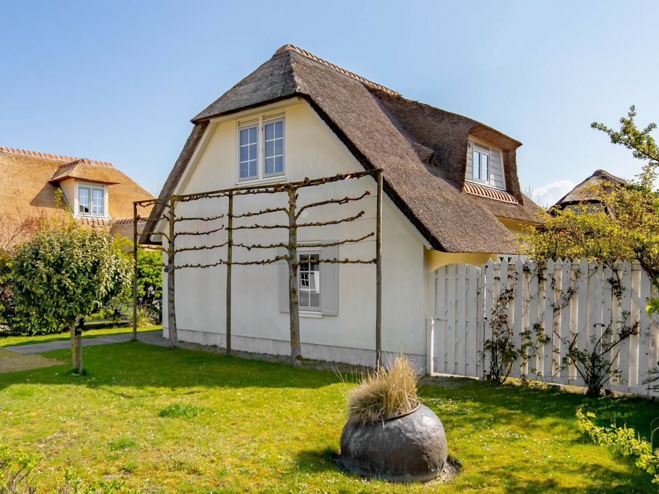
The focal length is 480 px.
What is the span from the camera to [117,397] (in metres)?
7.55

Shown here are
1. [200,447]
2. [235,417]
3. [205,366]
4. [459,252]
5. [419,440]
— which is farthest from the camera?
[205,366]

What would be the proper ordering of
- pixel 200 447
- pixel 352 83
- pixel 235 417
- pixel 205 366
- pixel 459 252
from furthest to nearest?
pixel 352 83, pixel 205 366, pixel 459 252, pixel 235 417, pixel 200 447

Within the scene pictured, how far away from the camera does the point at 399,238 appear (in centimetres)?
928

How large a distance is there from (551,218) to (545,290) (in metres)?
1.43

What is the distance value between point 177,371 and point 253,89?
6.62 meters

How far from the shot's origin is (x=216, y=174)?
12.7 m

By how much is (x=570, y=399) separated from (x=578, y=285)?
1.69m

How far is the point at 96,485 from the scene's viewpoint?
12.2 feet

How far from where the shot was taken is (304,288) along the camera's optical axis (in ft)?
35.8

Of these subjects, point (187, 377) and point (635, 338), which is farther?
point (187, 377)

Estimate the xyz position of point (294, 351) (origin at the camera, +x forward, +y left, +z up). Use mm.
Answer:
(9617, 707, -2089)

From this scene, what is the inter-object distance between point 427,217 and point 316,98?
367 centimetres

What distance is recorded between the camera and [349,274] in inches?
396

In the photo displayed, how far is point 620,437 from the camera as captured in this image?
3.71 m

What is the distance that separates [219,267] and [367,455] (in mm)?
8638

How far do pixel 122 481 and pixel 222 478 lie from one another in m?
0.93

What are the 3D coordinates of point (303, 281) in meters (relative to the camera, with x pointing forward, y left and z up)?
(10.95, 0.59, -0.79)

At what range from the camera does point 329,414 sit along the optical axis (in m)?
6.64

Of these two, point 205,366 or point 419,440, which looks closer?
point 419,440

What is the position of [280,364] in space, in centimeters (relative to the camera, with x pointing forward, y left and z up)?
(1014, 104, -247)

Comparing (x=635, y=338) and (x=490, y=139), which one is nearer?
(x=635, y=338)

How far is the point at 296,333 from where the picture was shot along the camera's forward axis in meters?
9.55
